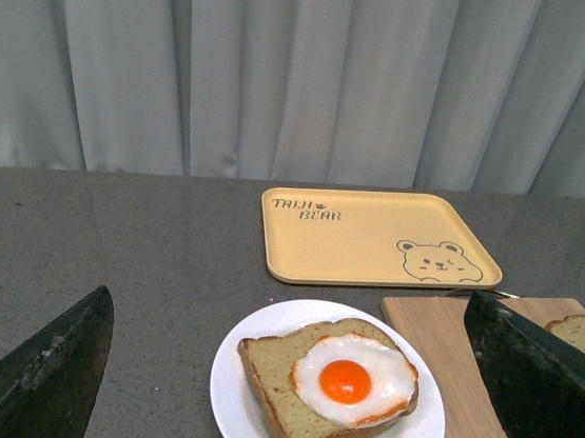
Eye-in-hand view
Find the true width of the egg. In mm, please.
Roughly 88 mm.
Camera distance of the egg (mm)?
Roughly 328 mm.
